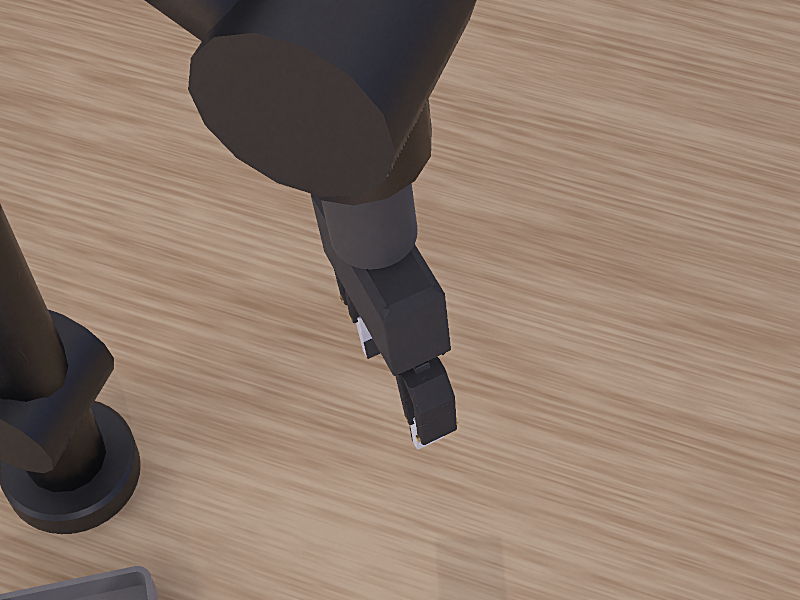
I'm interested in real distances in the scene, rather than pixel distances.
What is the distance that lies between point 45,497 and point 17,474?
0.114 feet

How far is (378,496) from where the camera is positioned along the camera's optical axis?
3.769 feet

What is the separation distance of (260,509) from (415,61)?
27.48 inches

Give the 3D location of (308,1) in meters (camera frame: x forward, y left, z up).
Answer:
(0.497, 0.035, 0.113)

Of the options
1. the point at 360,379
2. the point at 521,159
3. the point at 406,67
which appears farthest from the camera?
the point at 521,159

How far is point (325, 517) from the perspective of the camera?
3.734 feet

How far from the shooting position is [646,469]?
3.811ft

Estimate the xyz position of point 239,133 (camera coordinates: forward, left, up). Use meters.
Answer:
(0.543, 0.067, 0.069)

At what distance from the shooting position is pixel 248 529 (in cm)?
113.2

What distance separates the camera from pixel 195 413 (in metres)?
1.196

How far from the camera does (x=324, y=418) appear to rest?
46.94 inches

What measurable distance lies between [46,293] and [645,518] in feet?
1.983

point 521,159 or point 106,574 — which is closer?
point 106,574

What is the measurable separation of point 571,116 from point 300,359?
16.04 inches

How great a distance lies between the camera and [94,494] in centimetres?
111.3

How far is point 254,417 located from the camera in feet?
3.915

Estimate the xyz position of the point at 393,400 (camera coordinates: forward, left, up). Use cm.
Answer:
(120.2, 0.6, -9.2)

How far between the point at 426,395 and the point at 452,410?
0.025 meters

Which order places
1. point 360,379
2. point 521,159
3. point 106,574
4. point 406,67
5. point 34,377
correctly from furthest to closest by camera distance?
1. point 521,159
2. point 360,379
3. point 106,574
4. point 34,377
5. point 406,67

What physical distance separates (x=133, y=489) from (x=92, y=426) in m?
0.087

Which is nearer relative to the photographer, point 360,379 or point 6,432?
point 6,432

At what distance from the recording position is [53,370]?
985 millimetres
